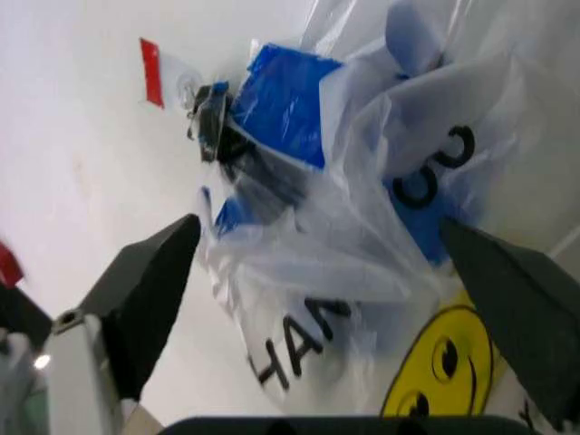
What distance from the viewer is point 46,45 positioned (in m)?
0.41

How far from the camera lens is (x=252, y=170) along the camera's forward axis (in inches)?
10.53

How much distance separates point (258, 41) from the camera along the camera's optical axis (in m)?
0.26

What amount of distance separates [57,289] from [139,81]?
0.71 metres

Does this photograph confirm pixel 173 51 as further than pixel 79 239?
No

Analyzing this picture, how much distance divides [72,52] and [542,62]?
0.50 meters

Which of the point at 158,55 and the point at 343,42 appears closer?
the point at 343,42

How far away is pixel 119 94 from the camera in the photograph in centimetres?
37.9

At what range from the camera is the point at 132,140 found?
0.40m

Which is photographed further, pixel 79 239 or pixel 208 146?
pixel 79 239

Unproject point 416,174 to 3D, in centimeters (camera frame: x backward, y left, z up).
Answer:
(-21.9, -9.7, 2.6)

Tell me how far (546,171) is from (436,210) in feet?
0.23

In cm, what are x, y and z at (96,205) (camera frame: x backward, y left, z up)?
(-52.2, 34.0, 2.0)

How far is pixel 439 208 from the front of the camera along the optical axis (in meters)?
0.22

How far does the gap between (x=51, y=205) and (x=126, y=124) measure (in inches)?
14.53

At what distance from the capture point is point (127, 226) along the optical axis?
498 mm

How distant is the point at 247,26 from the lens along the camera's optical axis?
0.26m

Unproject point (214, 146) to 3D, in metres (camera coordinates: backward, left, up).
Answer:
(-0.271, 0.067, 0.051)

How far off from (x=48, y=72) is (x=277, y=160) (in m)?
0.41

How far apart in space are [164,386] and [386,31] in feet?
2.41

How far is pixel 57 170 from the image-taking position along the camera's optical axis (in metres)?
0.54

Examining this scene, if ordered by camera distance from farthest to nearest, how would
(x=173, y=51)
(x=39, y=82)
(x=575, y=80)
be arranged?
(x=39, y=82), (x=173, y=51), (x=575, y=80)

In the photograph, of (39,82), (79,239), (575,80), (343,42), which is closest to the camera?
(575,80)
